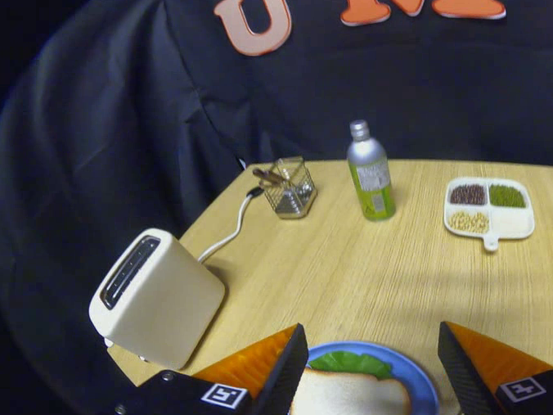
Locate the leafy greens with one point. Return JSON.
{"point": [350, 362]}

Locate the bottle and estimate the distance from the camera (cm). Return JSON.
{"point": [370, 181], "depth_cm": 40.6}

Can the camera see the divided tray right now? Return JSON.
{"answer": true}

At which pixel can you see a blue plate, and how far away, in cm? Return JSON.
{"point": [423, 408], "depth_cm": 16.8}

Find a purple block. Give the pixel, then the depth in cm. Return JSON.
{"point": null, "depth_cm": null}

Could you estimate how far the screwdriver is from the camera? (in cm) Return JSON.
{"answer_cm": null}

